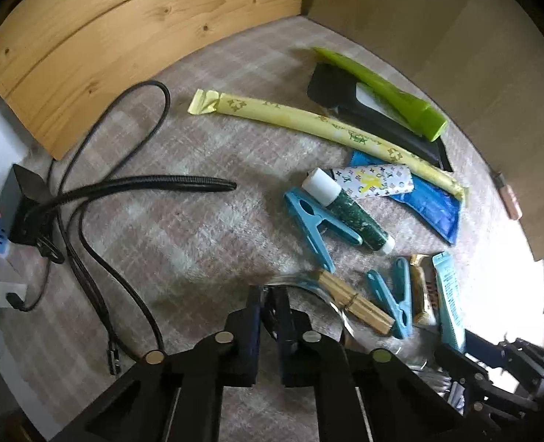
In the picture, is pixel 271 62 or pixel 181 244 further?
pixel 271 62

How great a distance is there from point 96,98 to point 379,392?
0.914 feet

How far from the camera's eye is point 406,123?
163 mm

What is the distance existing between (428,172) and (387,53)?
7.63 inches

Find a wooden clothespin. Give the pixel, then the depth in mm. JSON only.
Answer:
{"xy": [353, 304], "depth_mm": 121}

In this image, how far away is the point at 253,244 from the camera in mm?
139

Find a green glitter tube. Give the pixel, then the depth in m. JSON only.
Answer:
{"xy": [350, 212], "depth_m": 0.134}

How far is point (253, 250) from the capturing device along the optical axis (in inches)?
5.43

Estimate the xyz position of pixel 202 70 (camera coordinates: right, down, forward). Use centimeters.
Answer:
(-6.7, -14.9, 18.0)

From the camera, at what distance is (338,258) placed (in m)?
0.144

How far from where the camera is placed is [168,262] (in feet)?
0.428

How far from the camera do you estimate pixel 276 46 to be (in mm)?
201

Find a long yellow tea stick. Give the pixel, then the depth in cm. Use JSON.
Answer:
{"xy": [309, 116], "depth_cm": 15.3}

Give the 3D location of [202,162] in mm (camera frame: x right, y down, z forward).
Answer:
(-49, -42, 151)

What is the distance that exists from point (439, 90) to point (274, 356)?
13.89 inches

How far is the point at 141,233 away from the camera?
13.3 centimetres

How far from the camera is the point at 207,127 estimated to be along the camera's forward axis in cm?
15.9

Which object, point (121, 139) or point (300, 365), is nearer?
point (300, 365)

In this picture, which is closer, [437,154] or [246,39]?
[437,154]

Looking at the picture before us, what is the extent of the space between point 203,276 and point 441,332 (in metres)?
0.183
